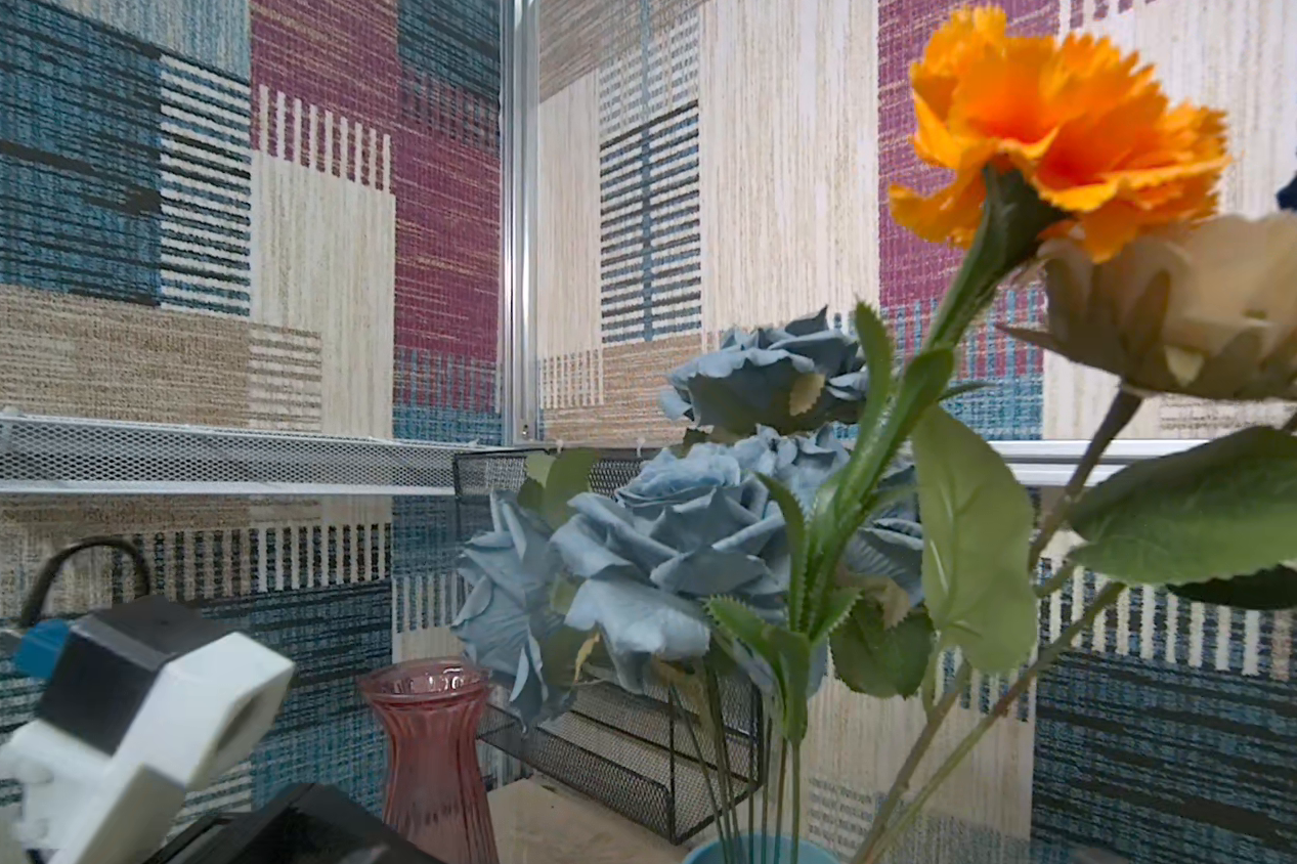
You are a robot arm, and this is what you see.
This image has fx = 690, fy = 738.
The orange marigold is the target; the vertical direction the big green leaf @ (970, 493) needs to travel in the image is up.
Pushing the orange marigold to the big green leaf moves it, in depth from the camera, farther
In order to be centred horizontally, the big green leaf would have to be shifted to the left.
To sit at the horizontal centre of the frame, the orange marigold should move left.
